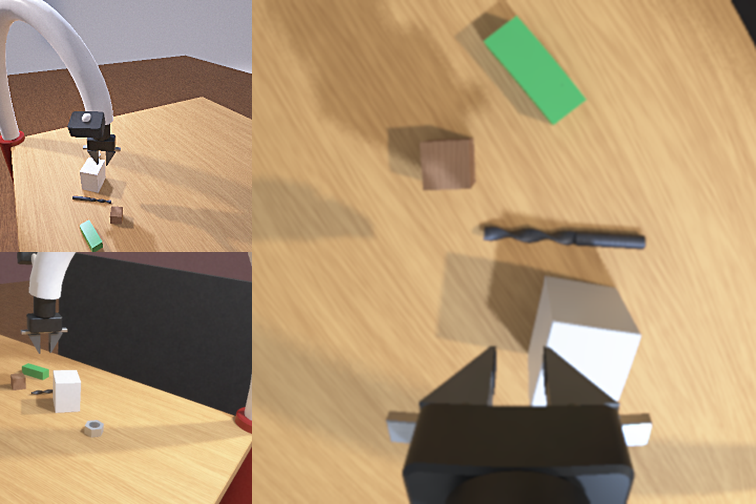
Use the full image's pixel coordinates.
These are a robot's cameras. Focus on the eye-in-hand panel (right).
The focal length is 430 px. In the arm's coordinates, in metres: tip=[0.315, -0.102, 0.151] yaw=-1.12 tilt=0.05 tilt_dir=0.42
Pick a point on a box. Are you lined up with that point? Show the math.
Box: pixel (583, 335)
Going straight down, the gripper lands at: (519, 270)
Gap right in the image: about 0.035 m
Gap up in the image: about -0.011 m
Image right, in the arm's axes = (cos(yaw), sin(yaw)) = (cos(-1.12), sin(-1.12)) = (0.436, -0.900)
Image up, in the arm's axes = (-sin(yaw), cos(yaw)) = (0.900, 0.436)
Move = gap right * image right + gap up * image up = 0.035 * (0.436, -0.900) + (-0.011) * (0.900, 0.436) = (0.005, -0.036) m
Target = tip + move = (0.315, -0.102) + (0.005, -0.036) = (0.320, -0.138) m
Length of the move = sqrt(0.005^2 + (-0.036)^2) = 0.036 m
Lined up (within 0.02 m)? 0.036 >= 0.02, so no
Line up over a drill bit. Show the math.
Drill bit: pixel (569, 237)
Going straight down, the gripper lands at: (519, 270)
Gap right in the image: about 0.031 m
Gap up in the image: about 0.025 m
Image right, in the arm's axes = (cos(yaw), sin(yaw)) = (cos(-1.12), sin(-1.12)) = (0.436, -0.900)
Image up, in the arm's axes = (-sin(yaw), cos(yaw)) = (0.900, 0.436)
Move = gap right * image right + gap up * image up = 0.031 * (0.436, -0.900) + 0.025 * (0.900, 0.436) = (0.036, -0.017) m
Target = tip + move = (0.315, -0.102) + (0.036, -0.017) = (0.351, -0.119) m
Length of the move = sqrt(0.036^2 + (-0.017)^2) = 0.040 m
Lined up already (within 0.02 m)? 0.040 >= 0.02, so no
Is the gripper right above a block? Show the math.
Block: pixel (448, 164)
Going straight down, the gripper lands at: (519, 270)
Gap right in the image: about -0.040 m
Gap up in the image: about 0.073 m
Image right, in the arm's axes = (cos(yaw), sin(yaw)) = (cos(-1.12), sin(-1.12)) = (0.436, -0.900)
Image up, in the arm's axes = (-sin(yaw), cos(yaw)) = (0.900, 0.436)
Move = gap right * image right + gap up * image up = -0.040 * (0.436, -0.900) + 0.073 * (0.900, 0.436) = (0.048, 0.068) m
Target = tip + move = (0.315, -0.102) + (0.048, 0.068) = (0.363, -0.034) m
Length of the move = sqrt(0.048^2 + 0.068^2) = 0.083 m
Lined up (within 0.02 m)? 0.083 >= 0.02, so no
